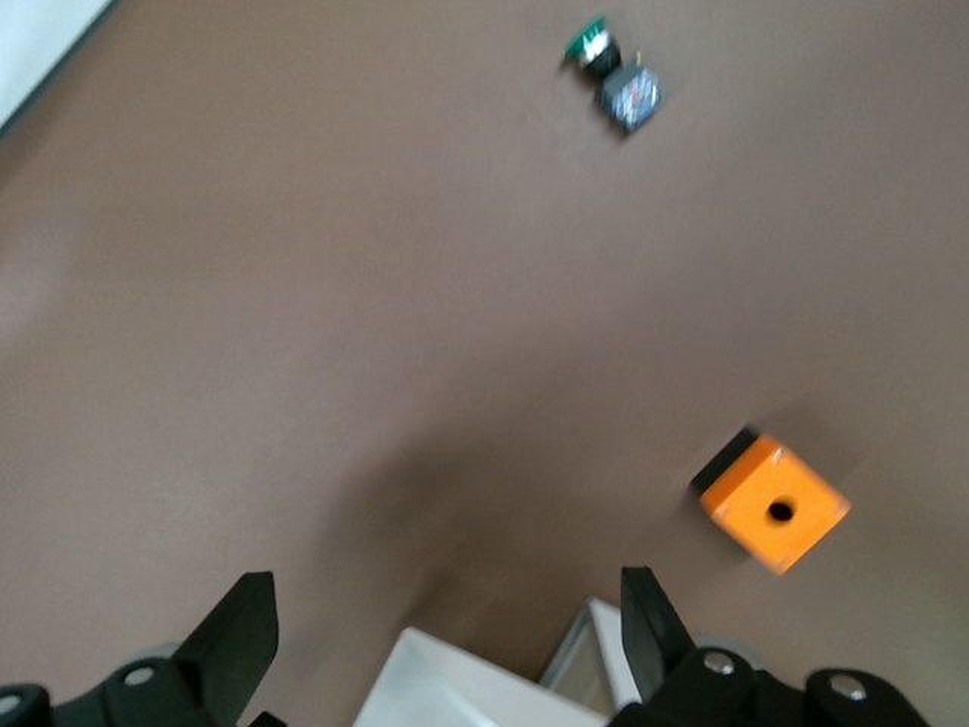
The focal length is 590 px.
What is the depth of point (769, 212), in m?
0.469
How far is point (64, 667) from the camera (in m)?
0.581
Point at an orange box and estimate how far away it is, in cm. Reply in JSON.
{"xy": [762, 496], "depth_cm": 45.0}
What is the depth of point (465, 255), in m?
0.486
